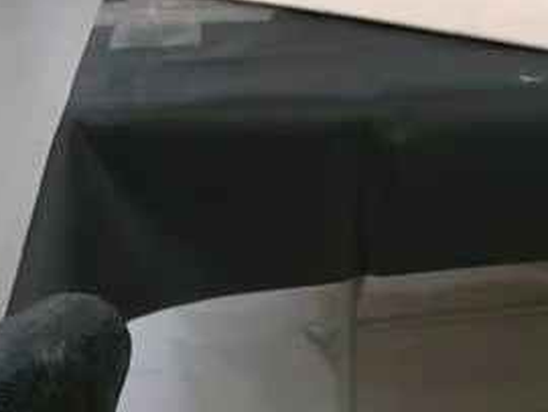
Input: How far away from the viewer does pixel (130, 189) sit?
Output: ~415 mm
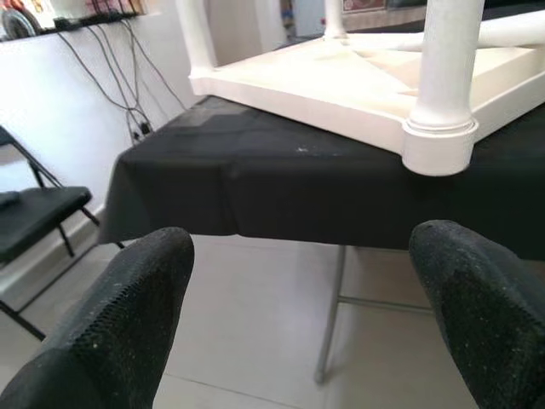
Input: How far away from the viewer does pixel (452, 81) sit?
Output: ~240 mm
